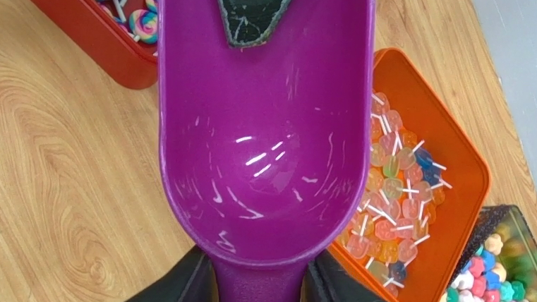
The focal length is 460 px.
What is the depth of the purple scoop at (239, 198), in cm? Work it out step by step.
Actual span: about 5.1 cm
Edges: (168, 198), (360, 198)
Apparent span = 360 - 168 = 192 px
Distance from the camera = focal length * actual span / apparent span = 460 * 5.1 / 192 = 12.2 cm
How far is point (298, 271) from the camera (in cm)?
12.2
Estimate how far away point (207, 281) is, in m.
0.11
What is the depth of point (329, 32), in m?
0.12
